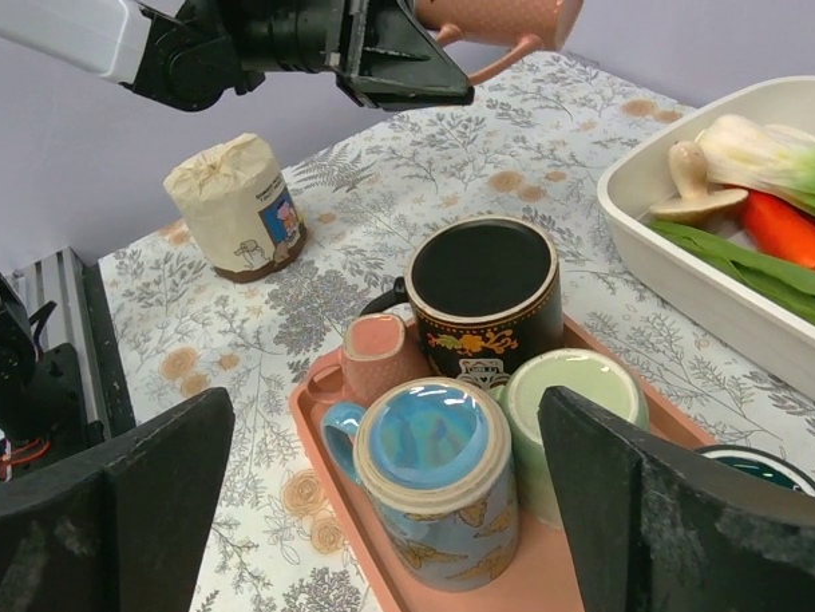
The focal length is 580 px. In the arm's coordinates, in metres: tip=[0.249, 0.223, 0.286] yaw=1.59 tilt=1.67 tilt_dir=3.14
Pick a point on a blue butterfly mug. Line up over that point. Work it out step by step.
Blue butterfly mug: at (438, 469)
Where the gripper would land: below the image
Gap right in the image ≈ -0.003 m
Gap up in the image ≈ 0.063 m
Image right, in the arm's axes = (cos(yaw), sin(yaw)) = (cos(1.59), sin(1.59)) = (-0.019, 1.000)
Image up, in the arm's axes = (-sin(yaw), cos(yaw)) = (-1.000, -0.019)
Move = gap right × image right + gap up × image up = -0.003 × (-0.019, 1.000) + 0.063 × (-1.000, -0.019) = (-0.063, -0.004) m
New position = tip + move = (0.249, 0.223) + (-0.063, -0.004) = (0.186, 0.219) m
Distance to move = √((-0.063)² + (-0.004)²) = 0.063 m
Lined up to begin with (within 0.02 m)? 0.063 ≥ 0.02, so no
